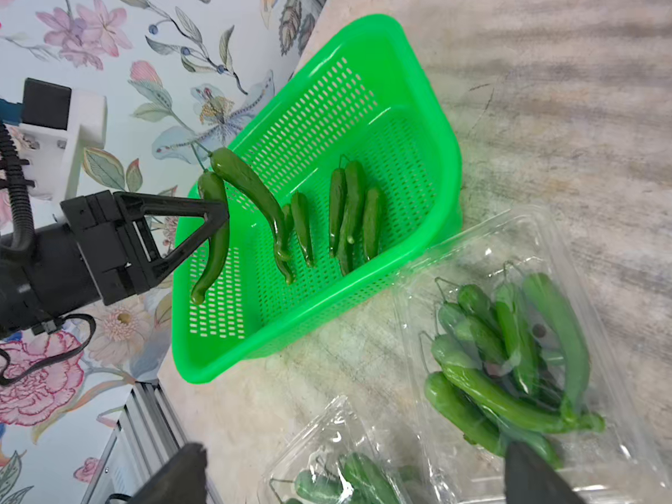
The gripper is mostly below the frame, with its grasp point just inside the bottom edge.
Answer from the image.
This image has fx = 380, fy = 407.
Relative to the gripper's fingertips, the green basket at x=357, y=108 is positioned 0.0 inches to the right, 1.4 inches up and 16.2 inches forward.
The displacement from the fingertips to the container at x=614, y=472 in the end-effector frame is 6.6 inches to the right, 5.4 inches down and 3.9 inches forward.
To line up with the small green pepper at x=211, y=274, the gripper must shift left.
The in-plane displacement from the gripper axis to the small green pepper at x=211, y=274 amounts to 5.9 inches to the left and 4.0 inches down.
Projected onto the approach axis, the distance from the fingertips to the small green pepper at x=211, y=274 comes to 11.0 inches.
